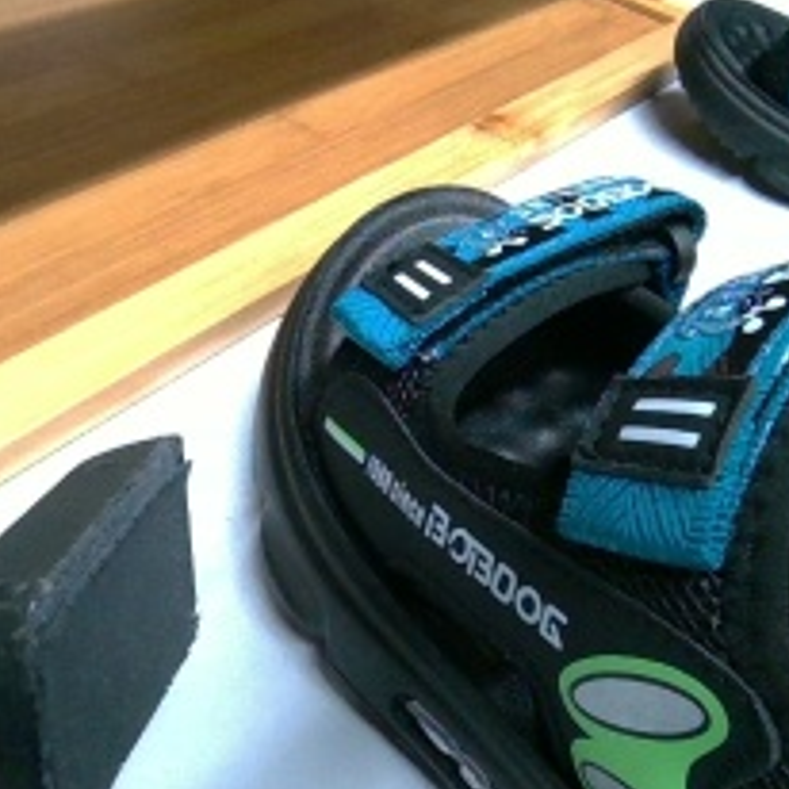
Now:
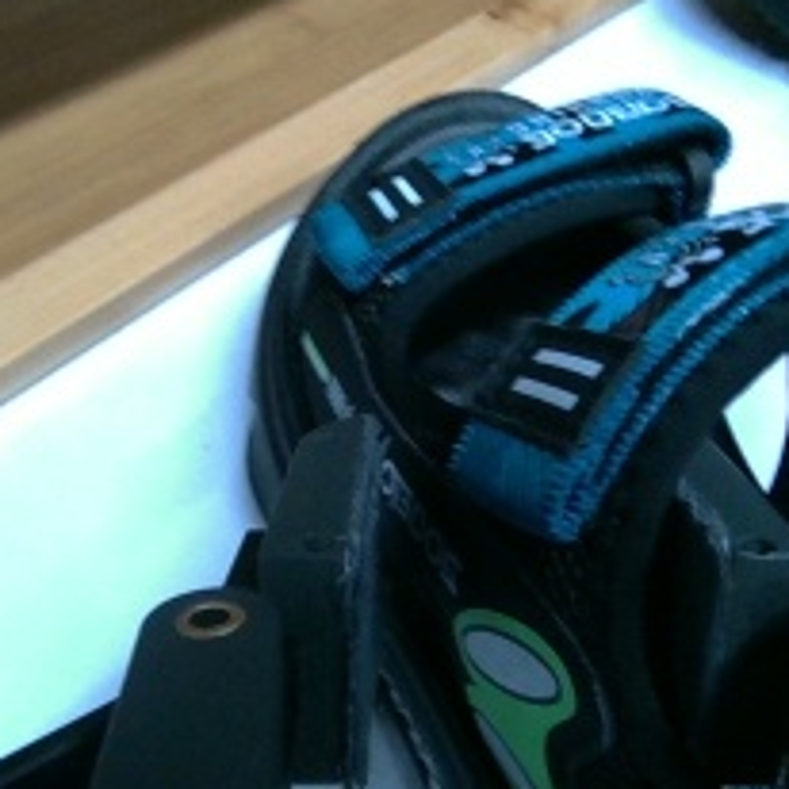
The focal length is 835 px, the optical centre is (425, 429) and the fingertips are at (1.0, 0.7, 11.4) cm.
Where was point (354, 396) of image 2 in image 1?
[403, 472]
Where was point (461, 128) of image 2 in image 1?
[438, 219]
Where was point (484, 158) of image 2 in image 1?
[499, 241]
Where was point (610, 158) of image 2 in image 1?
[612, 236]
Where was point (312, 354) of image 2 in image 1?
[339, 437]
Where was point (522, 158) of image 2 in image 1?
[536, 239]
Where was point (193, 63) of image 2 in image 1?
[199, 159]
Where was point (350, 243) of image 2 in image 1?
[383, 323]
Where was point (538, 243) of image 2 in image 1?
[556, 316]
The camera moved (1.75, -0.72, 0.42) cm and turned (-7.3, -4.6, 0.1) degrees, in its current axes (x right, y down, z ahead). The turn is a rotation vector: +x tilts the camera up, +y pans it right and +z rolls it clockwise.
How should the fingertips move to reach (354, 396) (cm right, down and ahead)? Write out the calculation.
Match in image 1: (403, 472)
Lens distortion: small
With the camera's turn undone = (403, 472) rotated by (7.3, 4.6, -0.1) degrees = (470, 365)
Parallax in x = 470 - 354 = 116 px
Pixels from centre = 470 - 425 = 45 px
Depth = (focal length * move right - pixels from centre * move ahead) / parallax = (835 * 1.75 - 45 * 0.42) / 116 = (1461.25 - 18.9) / 116 = 1442.35 / 116 = 12.4 cm
Right of the camera = (x - centre x) * depth / focal length = (354 - 425) * 12.4 / 835 = -1.1 cm
Down from the camera = (y - centre y) * depth / focal length = (396 - 429) * 12.4 / 835 = -0.5 cm
Offset = (right, down, depth) - fingertips = (-1.1, -0.5, 12.4) - (1.0, 0.7, 11.4) = (-2.1, -1.2, 1.0) cm
Between the fingers? maybe
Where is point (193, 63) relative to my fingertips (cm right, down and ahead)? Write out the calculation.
Match in image 1: (199, 159)
Lens distortion: small
With the camera's turn undone = (199, 159) rotated by (7.3, 4.6, -0.1) degrees = (259, 43)
Parallax in x = 259 - 193 = 66 px
Pixels from centre = 259 - 425 = -166 px
Depth = (focal length * move right - pixels from centre * move ahead) / parallax = (835 * 1.75 - (-166) * 0.42) / 66 = (1461.25 - (-69.72)) / 66 = 1530.97 / 66 = 23.2 cm
Right of the camera = (x - centre x) * depth / focal length = (193 - 425) * 23.2 / 835 = -6.4 cm
Down from the camera = (y - centre y) * depth / focal length = (63 - 429) * 23.2 / 835 = -10.2 cm
Offset = (right, down, depth) - fingertips = (-6.4, -10.2, 23.2) - (1.0, 0.7, 11.4) = (-7.4, -10.9, 11.8) cm
Between the fingers? no
